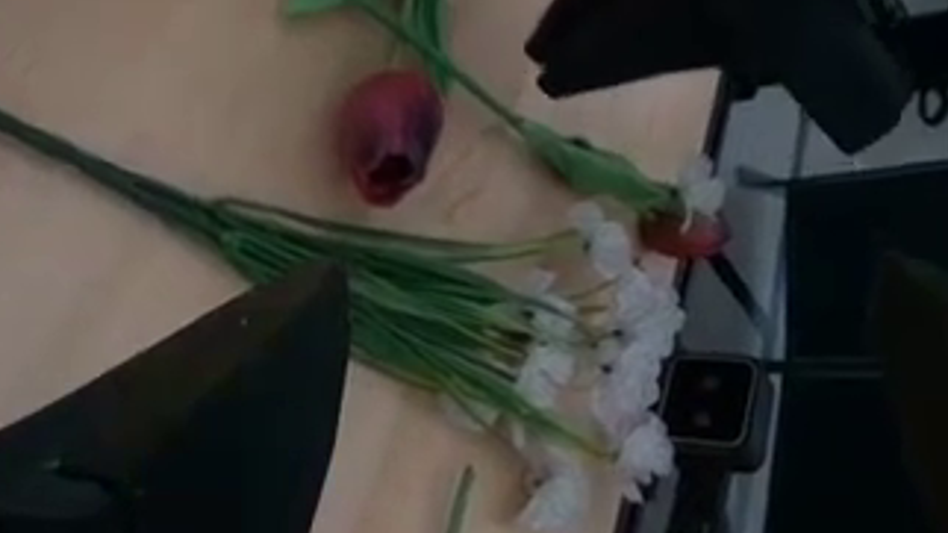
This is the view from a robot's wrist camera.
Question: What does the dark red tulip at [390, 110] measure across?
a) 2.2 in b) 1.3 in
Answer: b) 1.3 in

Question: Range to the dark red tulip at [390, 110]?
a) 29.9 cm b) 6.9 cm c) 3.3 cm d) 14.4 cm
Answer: a) 29.9 cm

